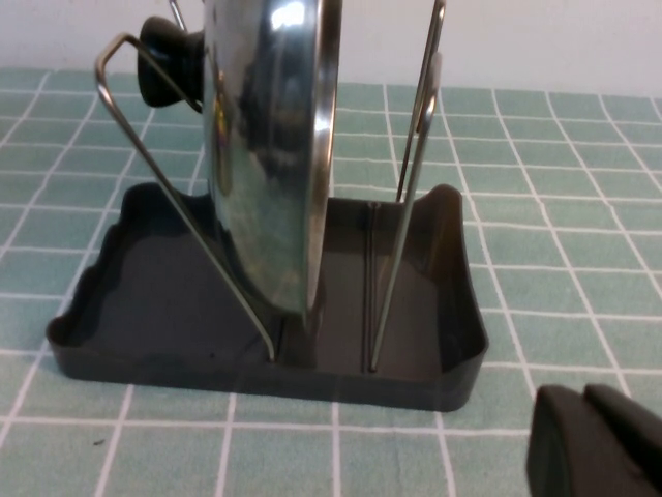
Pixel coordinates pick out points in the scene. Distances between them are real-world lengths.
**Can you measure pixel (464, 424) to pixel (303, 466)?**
Approx. 4.0 in

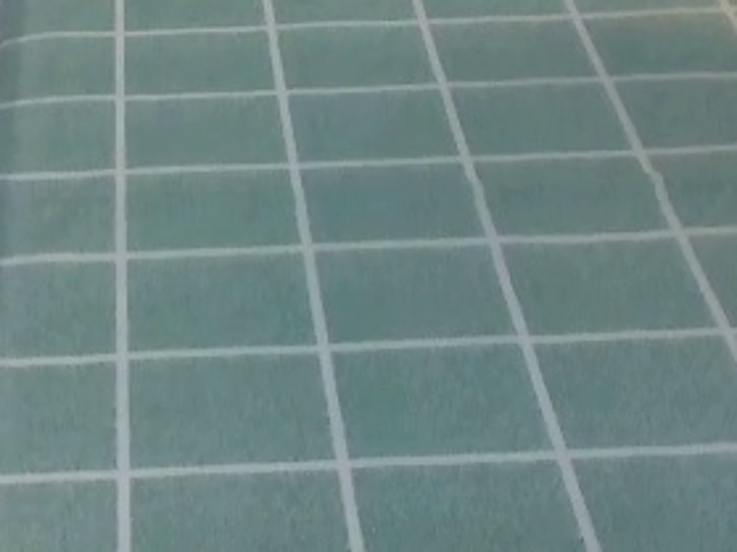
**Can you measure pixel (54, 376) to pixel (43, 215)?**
Approx. 2.9 in

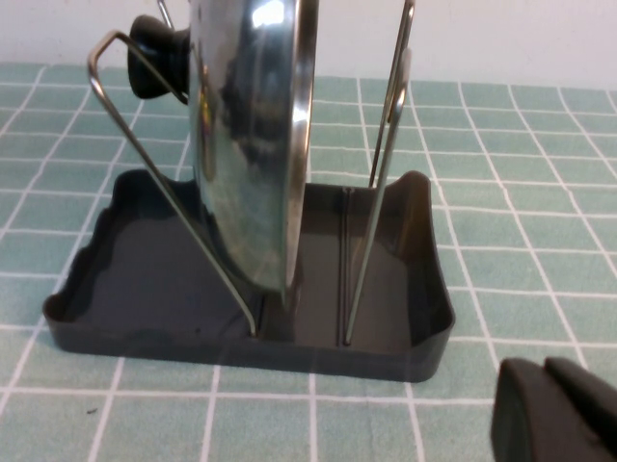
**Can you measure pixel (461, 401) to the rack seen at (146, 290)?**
Approx. 9.2 in

